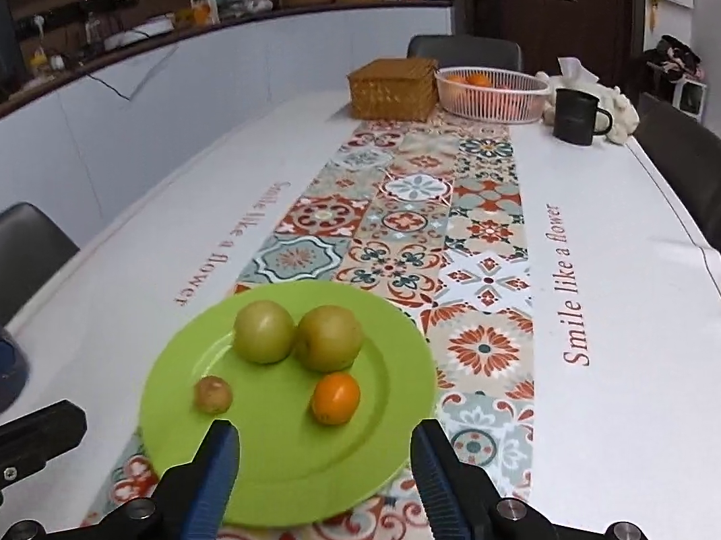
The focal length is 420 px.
width check, the orange @ (335, 399) vs 2 inches: is it wider -> no
Distance between the orange @ (335, 399) and the green plate @ (302, 469) please
Use inches. Round it. -> 2 inches
